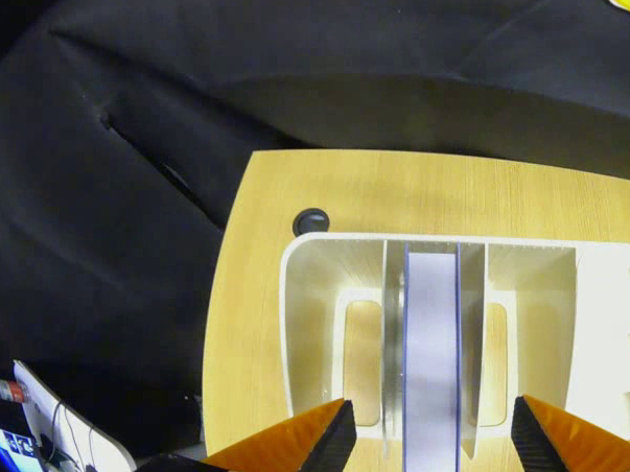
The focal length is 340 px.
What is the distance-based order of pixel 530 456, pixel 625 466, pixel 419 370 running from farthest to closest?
pixel 419 370 > pixel 530 456 > pixel 625 466

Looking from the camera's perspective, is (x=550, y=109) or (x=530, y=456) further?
(x=550, y=109)

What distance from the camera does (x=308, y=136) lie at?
51.0cm

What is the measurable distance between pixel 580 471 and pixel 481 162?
1.648ft

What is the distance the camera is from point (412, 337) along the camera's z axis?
169 millimetres

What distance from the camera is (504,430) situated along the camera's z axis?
0.294 meters

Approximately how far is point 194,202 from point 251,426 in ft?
1.959

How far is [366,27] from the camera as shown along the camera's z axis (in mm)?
294

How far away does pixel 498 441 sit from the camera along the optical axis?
292 millimetres

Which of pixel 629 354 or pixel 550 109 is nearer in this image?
pixel 629 354

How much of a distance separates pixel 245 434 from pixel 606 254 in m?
0.492

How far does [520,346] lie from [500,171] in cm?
30.3

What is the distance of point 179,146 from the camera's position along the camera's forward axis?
0.583 metres

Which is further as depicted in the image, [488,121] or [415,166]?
[415,166]

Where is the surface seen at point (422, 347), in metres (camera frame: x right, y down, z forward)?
(0.056, 0.069, 0.165)

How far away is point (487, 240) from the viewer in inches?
8.81

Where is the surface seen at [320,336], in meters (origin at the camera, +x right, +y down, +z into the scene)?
(0.001, 0.123, 0.353)

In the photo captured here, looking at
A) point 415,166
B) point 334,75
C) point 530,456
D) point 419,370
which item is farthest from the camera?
point 415,166

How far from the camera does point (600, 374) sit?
7.07 inches

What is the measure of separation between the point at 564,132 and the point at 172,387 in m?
1.234

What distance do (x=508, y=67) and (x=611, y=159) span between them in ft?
0.869

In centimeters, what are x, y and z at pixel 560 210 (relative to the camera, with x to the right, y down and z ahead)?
(35.7, -5.4, 39.8)

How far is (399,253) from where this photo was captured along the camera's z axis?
0.850ft
